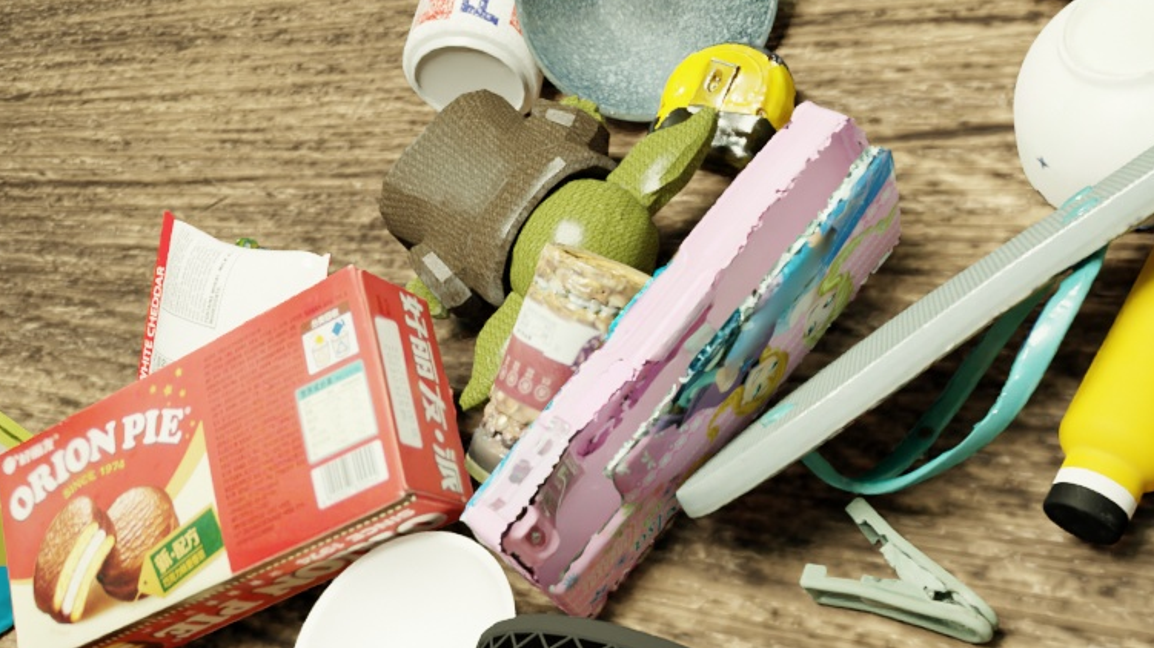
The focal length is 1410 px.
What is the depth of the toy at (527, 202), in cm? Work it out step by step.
Edge pixels: (384, 181), (689, 181)
Actual span ≈ 15.0 cm
Span in the image = 689 - 384 = 305 px
Distance = focal length × actual span / span in the image = 1410 × 15.0 / 305 = 69.3 cm
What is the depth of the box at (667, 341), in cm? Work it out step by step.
Edge pixels: (869, 146), (520, 572)
Actual span ≈ 22.8 cm
Span in the image = √((869 - 520)² + (572 - 146)²) = 551 px
Distance = focal length × actual span / span in the image = 1410 × 22.8 / 551 = 58.3 cm
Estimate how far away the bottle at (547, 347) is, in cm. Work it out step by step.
Edge pixels: (630, 266), (473, 477)
Actual span ≈ 11.4 cm
Span in the image = √((630 - 473)² + (477 - 266)²) = 263 px
Distance = focal length × actual span / span in the image = 1410 × 11.4 / 263 = 61.1 cm
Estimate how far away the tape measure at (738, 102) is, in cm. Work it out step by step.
Edge pixels: (775, 54), (713, 164)
Actual span ≈ 6.2 cm
Span in the image = √((775 - 713)² + (164 - 54)²) = 126 px
Distance = focal length × actual span / span in the image = 1410 × 6.2 / 126 = 69.4 cm
